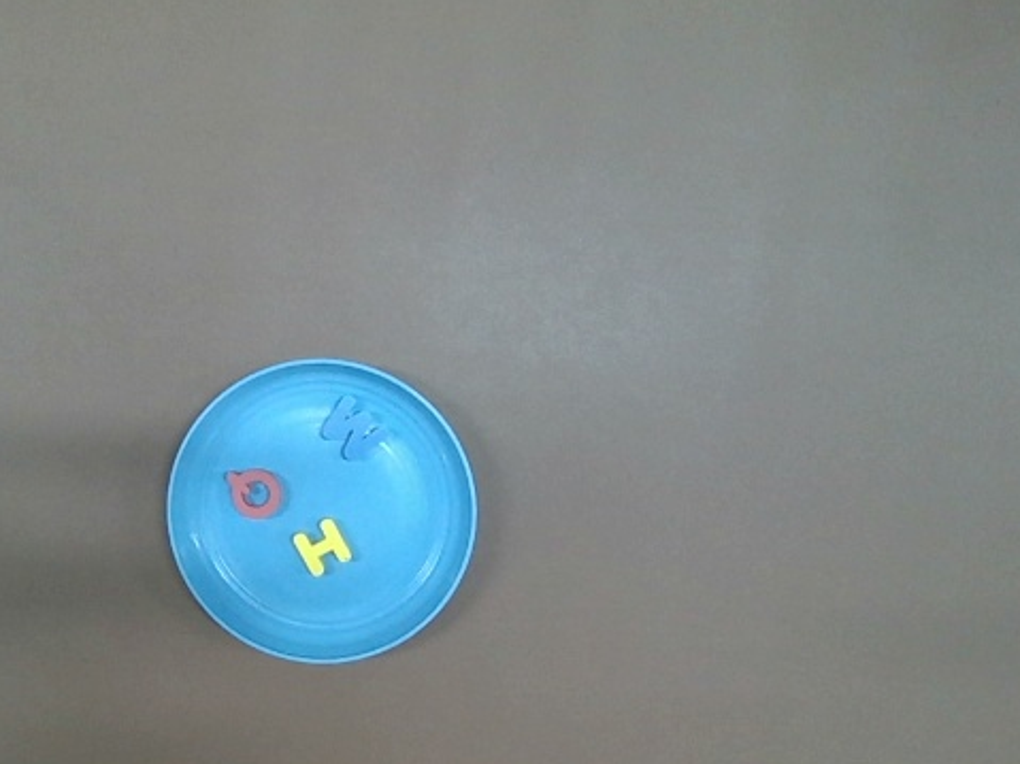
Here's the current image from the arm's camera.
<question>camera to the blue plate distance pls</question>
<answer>54.4 centimeters.</answer>
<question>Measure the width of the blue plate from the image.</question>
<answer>19.8 centimeters.</answer>
